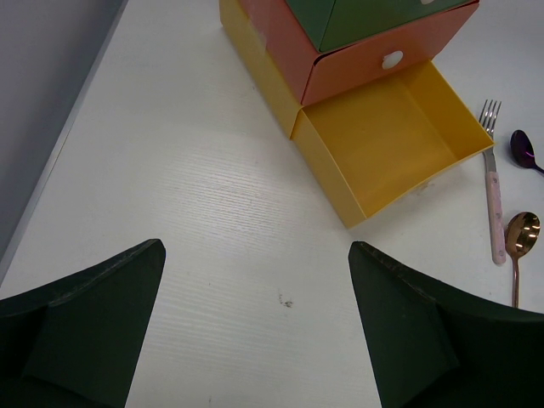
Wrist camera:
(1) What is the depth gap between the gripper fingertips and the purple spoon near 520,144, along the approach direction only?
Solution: Estimated 24.7 cm.
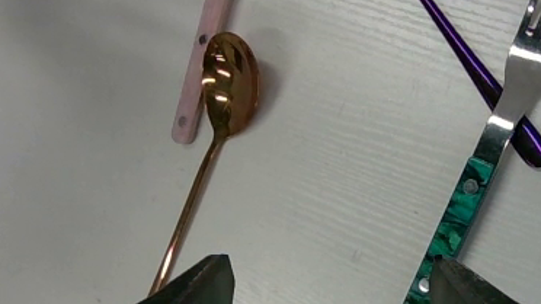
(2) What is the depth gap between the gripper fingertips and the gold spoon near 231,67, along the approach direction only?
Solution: Estimated 14.4 cm.
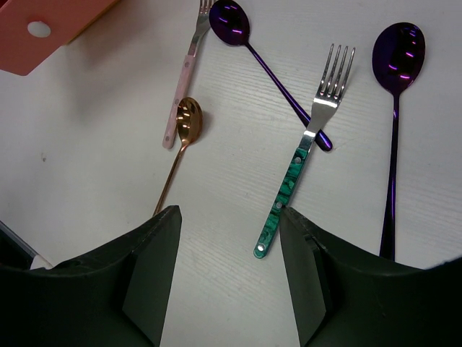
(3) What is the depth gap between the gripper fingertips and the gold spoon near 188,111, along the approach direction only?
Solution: Estimated 17.1 cm.
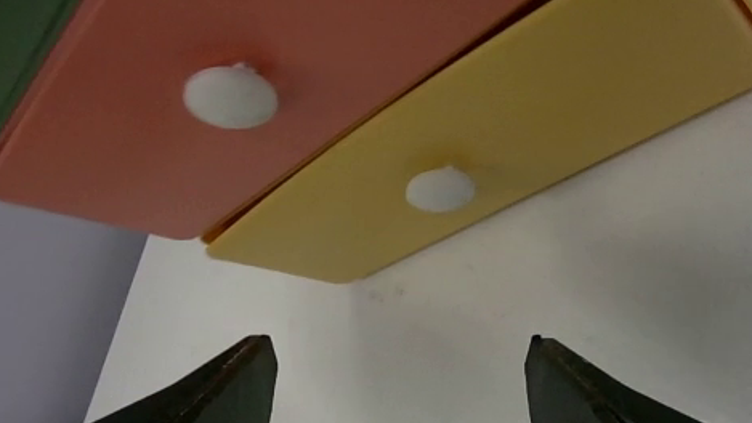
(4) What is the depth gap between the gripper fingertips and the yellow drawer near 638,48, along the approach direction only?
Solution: Estimated 5.7 cm.
